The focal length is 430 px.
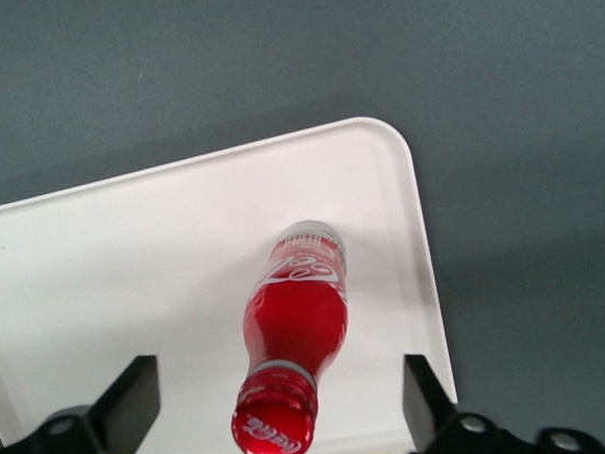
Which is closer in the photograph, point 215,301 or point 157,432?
point 215,301

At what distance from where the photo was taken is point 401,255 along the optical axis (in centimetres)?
31.2

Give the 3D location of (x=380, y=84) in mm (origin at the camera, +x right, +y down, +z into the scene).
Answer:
(53, -96, 286)

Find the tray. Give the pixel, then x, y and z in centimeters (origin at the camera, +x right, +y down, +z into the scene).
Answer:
[110, 272], at (-14.8, 3.5, 32.9)

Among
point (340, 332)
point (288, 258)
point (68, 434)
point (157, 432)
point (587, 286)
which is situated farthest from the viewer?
point (157, 432)

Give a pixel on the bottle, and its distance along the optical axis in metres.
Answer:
(291, 333), 0.172 metres

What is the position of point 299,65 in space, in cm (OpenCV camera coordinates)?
(-0.2, -10.9, 28.6)

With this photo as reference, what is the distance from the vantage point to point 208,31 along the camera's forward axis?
284 millimetres

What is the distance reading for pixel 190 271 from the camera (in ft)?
1.066

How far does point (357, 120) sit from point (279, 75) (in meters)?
0.061

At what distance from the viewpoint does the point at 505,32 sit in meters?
0.274

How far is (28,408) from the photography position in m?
0.363

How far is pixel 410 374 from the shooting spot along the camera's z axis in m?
0.134

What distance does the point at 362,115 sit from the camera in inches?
11.47

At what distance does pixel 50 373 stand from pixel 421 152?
344 mm

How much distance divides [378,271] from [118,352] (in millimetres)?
218

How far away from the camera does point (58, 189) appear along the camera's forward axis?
31.6 cm

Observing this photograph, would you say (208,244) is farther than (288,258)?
Yes

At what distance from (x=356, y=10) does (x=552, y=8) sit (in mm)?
126
